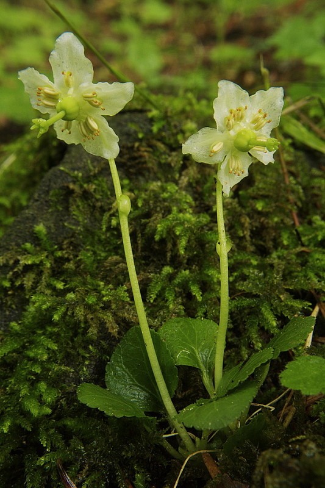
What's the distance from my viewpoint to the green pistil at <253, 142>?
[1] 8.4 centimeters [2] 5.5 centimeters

[1] 8.4 centimeters

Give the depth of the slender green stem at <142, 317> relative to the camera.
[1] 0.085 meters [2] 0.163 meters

[1] 0.085 meters

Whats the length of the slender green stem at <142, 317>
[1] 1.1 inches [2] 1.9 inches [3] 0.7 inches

[2] 1.9 inches

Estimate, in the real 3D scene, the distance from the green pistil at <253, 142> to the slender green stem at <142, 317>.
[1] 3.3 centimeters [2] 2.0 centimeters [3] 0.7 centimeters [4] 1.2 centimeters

[1] 3.3 centimeters

